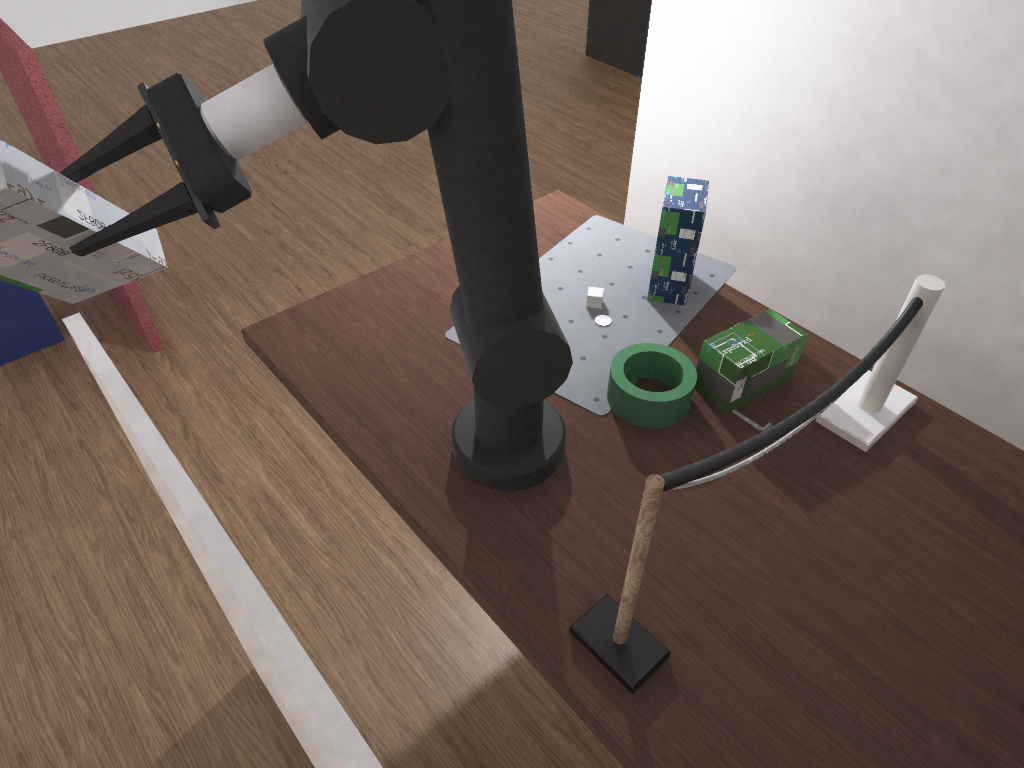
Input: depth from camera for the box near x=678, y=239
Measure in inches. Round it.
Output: 40 inches
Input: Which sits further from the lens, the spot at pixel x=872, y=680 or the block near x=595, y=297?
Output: The block near x=595, y=297
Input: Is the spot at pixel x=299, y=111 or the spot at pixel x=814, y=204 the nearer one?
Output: The spot at pixel x=299, y=111
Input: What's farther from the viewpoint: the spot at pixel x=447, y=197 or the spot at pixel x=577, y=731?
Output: The spot at pixel x=577, y=731
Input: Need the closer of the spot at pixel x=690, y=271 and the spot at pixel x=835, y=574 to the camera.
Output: The spot at pixel x=835, y=574
